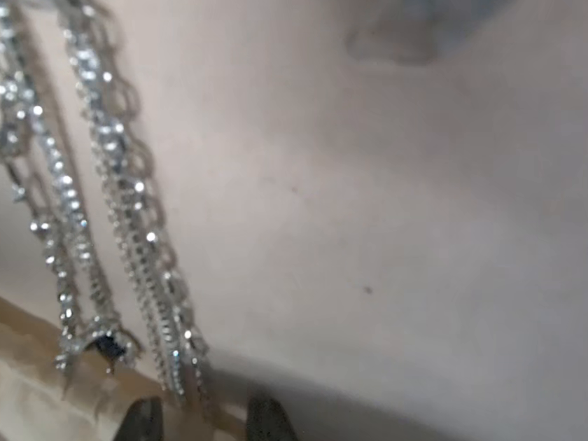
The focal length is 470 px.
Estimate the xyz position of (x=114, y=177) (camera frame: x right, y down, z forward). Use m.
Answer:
(-0.029, -0.006, 0.073)

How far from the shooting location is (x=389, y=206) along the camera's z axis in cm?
6.8

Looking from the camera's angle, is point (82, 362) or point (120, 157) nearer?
point (120, 157)

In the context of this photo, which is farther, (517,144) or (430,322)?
(430,322)

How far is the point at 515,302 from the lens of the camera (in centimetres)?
7.4

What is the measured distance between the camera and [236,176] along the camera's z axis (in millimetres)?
69

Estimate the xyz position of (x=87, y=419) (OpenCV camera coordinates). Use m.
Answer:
(-0.046, 0.041, 0.102)

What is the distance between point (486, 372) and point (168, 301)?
0.053 metres

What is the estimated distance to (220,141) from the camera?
2.58 inches

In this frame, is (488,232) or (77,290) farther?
(77,290)

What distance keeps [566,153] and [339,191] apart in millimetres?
25

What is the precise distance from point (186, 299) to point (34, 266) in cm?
3.7

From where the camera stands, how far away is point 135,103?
0.208 feet

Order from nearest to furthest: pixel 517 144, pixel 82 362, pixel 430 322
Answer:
pixel 517 144 < pixel 430 322 < pixel 82 362

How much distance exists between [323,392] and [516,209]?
48 millimetres

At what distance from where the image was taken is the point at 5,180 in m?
0.081

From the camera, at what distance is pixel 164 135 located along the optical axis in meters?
0.067

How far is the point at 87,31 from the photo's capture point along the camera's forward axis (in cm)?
5.5

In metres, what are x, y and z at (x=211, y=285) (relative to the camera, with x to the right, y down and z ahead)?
(-0.015, 0.011, 0.085)

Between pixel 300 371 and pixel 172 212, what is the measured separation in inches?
1.48

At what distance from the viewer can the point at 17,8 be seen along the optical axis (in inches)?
2.14

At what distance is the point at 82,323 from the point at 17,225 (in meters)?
0.025

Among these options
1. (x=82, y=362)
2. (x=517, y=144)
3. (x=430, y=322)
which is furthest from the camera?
(x=82, y=362)
